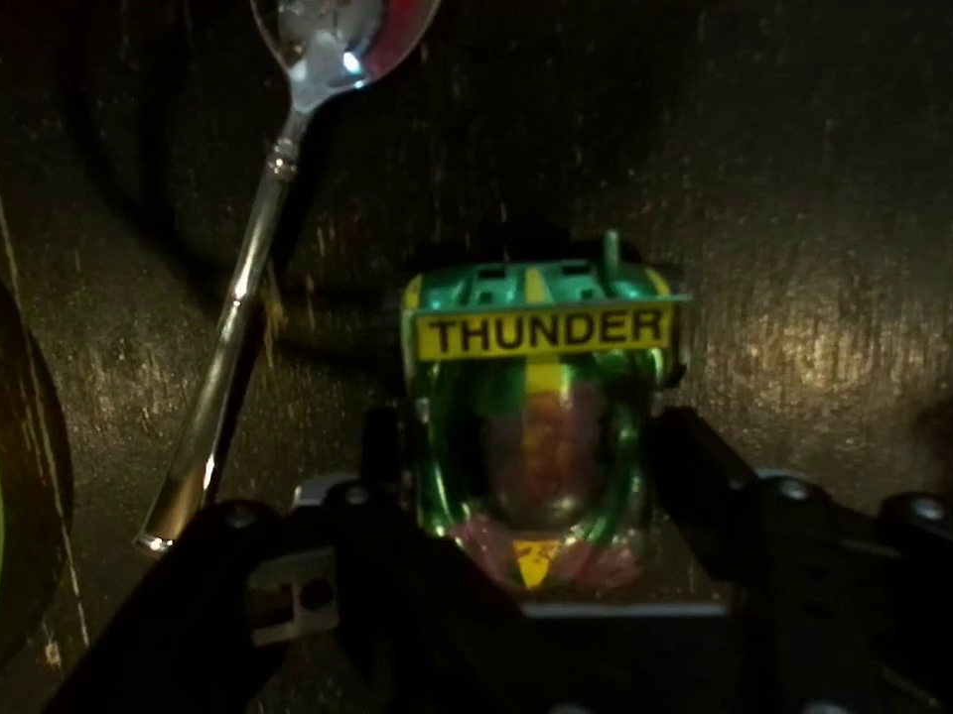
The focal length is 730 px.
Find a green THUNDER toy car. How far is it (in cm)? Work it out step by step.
Location: (541, 416)
Edge pixels: (410, 418), (650, 410)
Apparent span = √((650 − 410)² + (418 − 410)²) = 240 px
Actual span ≈ 4.7 cm
Distance = focal length × actual span / apparent span = 730 × 4.7 / 240 = 14.3 cm
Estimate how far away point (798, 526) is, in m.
0.108
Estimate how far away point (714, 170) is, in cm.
16.5
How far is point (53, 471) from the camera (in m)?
0.198
